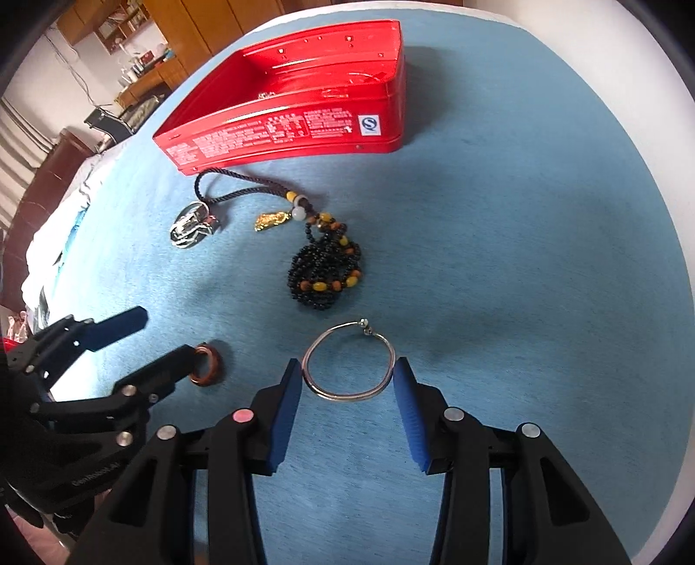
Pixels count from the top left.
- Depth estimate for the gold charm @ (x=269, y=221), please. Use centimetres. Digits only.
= 18.5
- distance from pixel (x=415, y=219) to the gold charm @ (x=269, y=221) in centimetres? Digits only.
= 10.3
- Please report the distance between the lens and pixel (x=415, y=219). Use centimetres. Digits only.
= 16.8
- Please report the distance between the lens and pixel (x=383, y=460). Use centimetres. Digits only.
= 12.4
